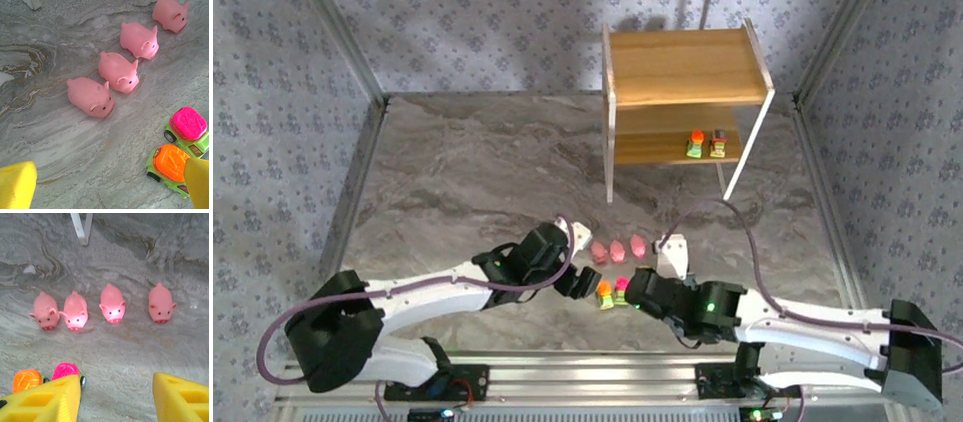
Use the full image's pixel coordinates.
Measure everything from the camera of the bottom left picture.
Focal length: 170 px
Tell me the distance between the camera and the pink car at x=67, y=370.
Answer:
0.180 m
Quick one: how much further out is pixel x=86, y=282 than pixel x=197, y=363?
Answer:
0.065 m
From the camera, how far is pixel x=91, y=386?
Answer:
0.200 m
Depth of pixel x=175, y=414 from the viewer?
Answer:
0.060 m
